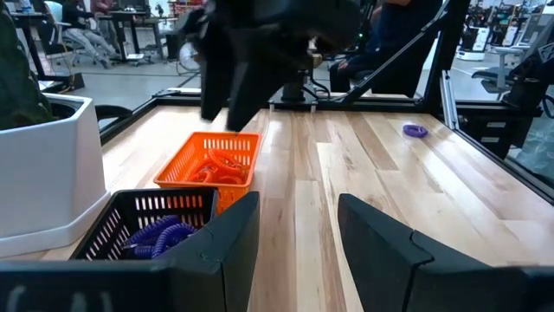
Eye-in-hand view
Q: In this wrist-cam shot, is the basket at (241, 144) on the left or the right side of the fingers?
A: left
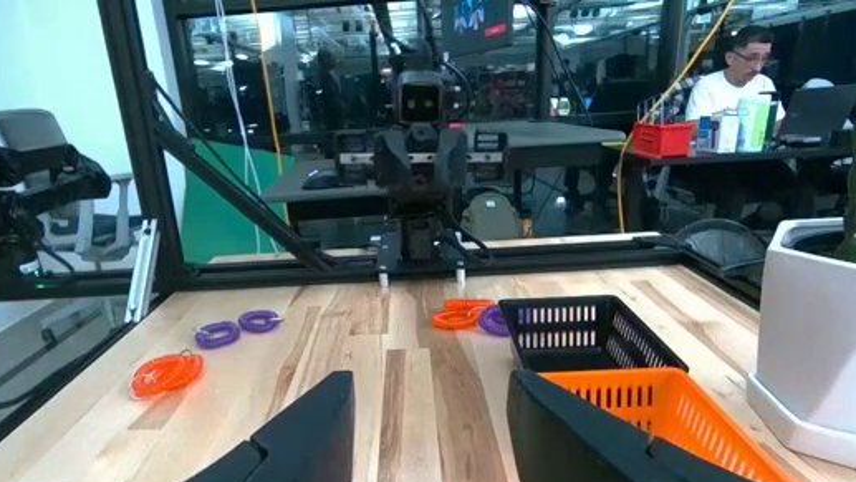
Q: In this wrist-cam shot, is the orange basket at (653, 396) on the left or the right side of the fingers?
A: right
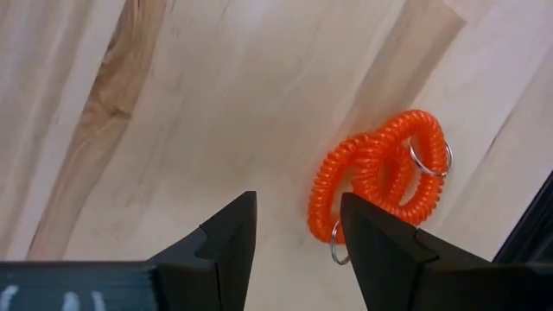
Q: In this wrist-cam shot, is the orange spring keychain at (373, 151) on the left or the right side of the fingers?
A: right
